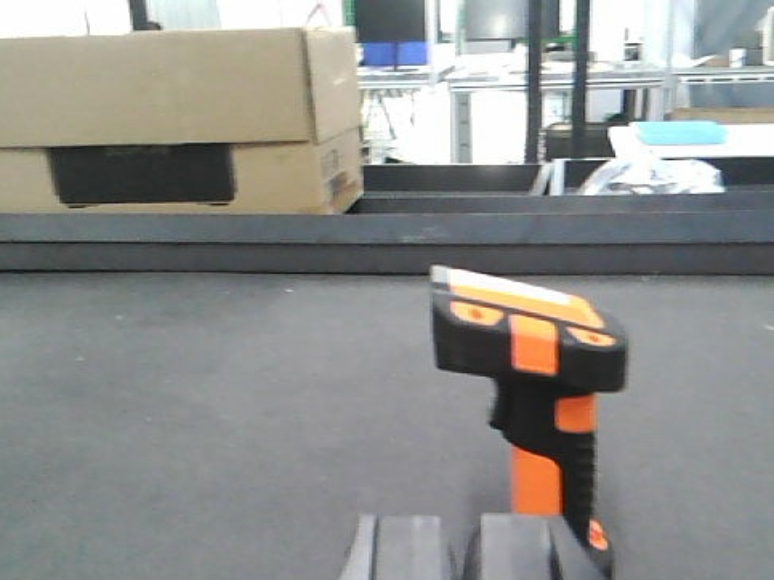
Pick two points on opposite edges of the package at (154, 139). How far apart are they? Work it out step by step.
Physical span ≈ 22.4 cm
Endpoints: (154, 32), (154, 210)
Span in the image = 210 − 32 = 178 px
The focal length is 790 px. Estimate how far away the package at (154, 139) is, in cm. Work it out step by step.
Depth = focal length × physical span / span in the image = 790 × 22.4 / 178 = 99.4 cm
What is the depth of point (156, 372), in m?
0.764
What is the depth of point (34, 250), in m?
1.080
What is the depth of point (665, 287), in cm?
93.5
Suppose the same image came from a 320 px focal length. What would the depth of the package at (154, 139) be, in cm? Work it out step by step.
Depth = focal length × physical span / span in the image = 320 × 22.4 / 178 = 40.3 cm
